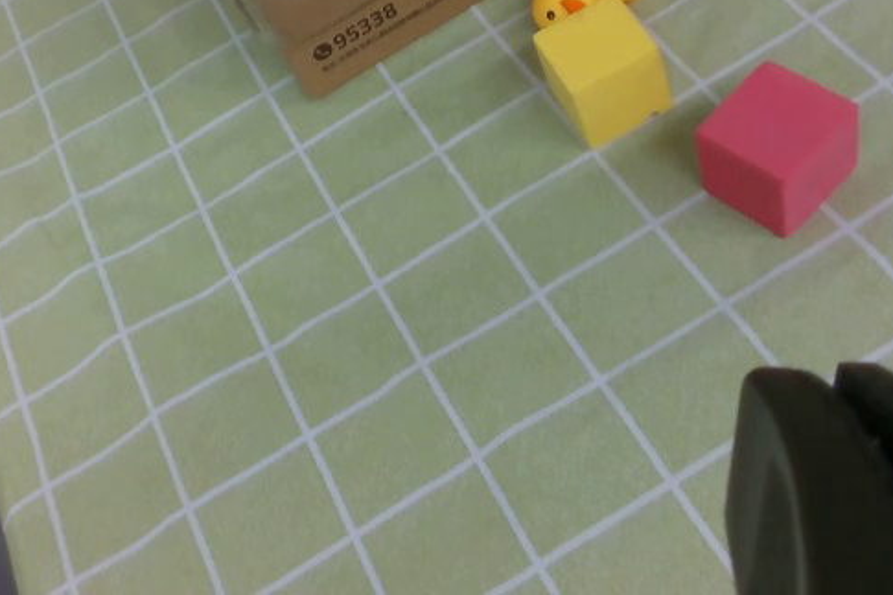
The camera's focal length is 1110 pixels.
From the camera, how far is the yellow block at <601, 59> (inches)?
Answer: 16.4 inches.
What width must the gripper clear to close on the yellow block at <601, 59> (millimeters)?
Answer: 43 millimeters.
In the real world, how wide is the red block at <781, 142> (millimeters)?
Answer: 49 millimeters.
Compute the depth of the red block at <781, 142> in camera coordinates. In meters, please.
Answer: 0.375 meters.
